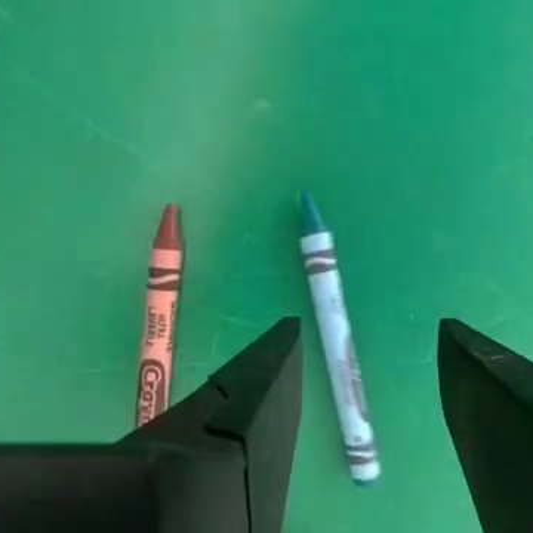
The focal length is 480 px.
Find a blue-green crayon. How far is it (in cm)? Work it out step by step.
Location: (338, 348)
Edges: (306, 192), (367, 483)
Apparent span = √((367 − 306)² + (483 − 192)²) = 297 px
Actual span ≈ 9.4 cm
Depth = focal length × actual span ÷ apparent span = 480 × 9.4 ÷ 297 = 15.2 cm
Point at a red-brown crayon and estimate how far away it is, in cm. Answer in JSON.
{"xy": [162, 317], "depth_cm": 13.7}
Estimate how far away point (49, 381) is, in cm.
13.6
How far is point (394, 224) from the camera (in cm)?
15.3
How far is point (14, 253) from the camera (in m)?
0.132
